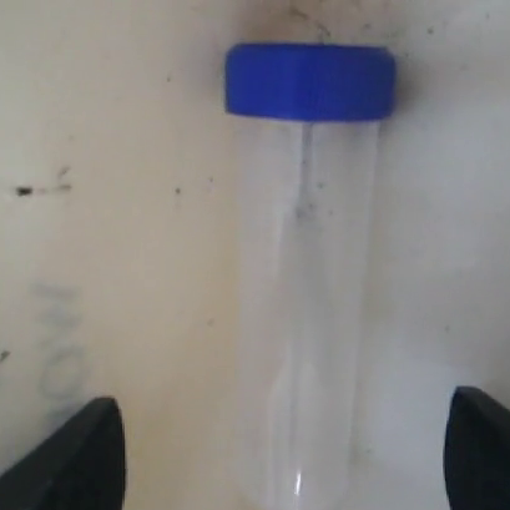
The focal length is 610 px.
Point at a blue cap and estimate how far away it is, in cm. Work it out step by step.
Location: (291, 81)
Opposite edges: (310, 44), (310, 121)
Size in the image = 121 - 44 = 77 px
True size ≈ 1.2 cm
Distance = focal length · true size / size in the image = 610 · 1.2 / 77 = 9.5 cm
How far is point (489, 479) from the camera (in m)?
0.09
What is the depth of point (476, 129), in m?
0.11
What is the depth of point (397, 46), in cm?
11.8
